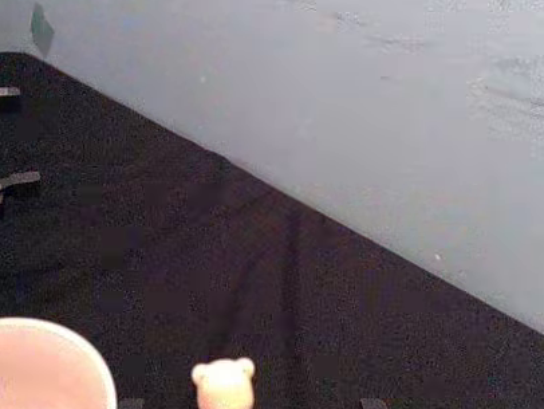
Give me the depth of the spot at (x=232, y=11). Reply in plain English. The range from the camera to the spot at (x=232, y=11) is 49.7 centimetres.
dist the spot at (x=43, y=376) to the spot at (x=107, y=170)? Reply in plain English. The vector from the spot at (x=43, y=376) to the spot at (x=107, y=170) has a length of 29.0 centimetres.
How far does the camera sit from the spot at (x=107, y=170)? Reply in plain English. From where the picture was taken, the spot at (x=107, y=170) is about 54.6 centimetres away.
